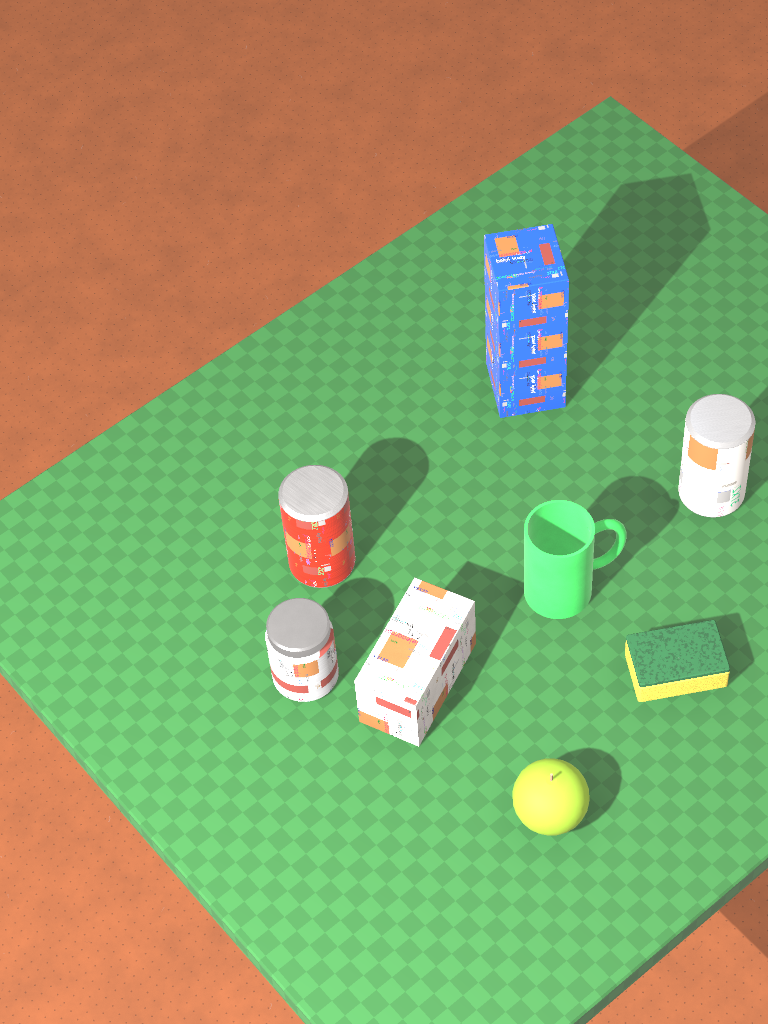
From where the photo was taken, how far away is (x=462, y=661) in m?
2.049

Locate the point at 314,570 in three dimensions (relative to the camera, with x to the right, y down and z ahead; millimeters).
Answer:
(-67, 57, 2089)

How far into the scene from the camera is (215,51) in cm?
392.8

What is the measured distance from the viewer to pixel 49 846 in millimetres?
3022

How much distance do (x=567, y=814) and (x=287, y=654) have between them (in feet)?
0.963

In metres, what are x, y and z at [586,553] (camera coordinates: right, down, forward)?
(0.189, 0.039, 2.011)

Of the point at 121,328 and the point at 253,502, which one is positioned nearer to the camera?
the point at 253,502

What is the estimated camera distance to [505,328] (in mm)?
2111

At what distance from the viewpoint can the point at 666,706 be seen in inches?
79.66

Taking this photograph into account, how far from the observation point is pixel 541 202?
94.39 inches

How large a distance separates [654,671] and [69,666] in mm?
560

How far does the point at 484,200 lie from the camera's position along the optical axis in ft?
7.886

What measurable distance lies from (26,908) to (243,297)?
112.2 cm

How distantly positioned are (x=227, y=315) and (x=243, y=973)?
1.158 meters

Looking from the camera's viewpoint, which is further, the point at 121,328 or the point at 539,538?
the point at 121,328

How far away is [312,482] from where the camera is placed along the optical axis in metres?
2.042

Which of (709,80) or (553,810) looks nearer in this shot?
(553,810)
